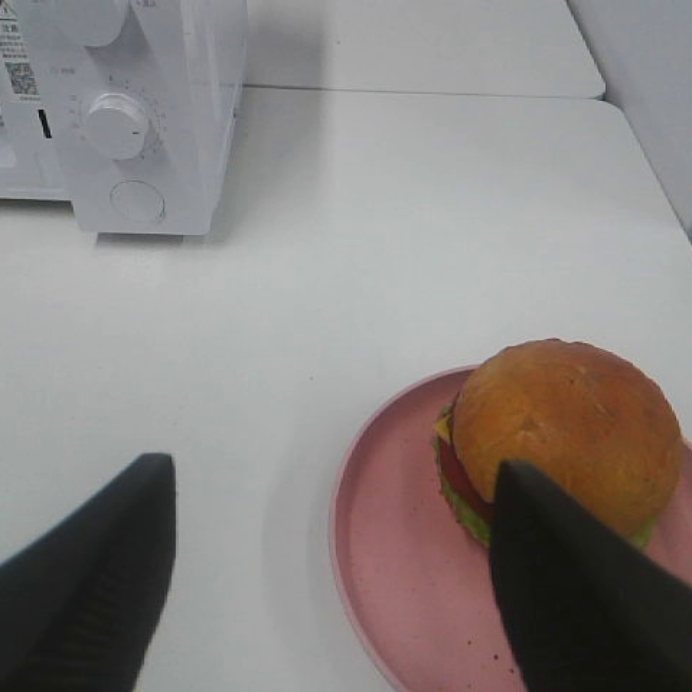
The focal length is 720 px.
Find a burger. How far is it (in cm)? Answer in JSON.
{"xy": [564, 434], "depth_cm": 29.0}
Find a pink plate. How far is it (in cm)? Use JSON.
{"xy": [391, 570], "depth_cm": 33.9}
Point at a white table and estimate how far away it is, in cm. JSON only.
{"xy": [355, 276], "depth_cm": 49.7}
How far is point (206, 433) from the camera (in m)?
0.405
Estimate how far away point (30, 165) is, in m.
0.469
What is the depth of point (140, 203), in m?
0.489
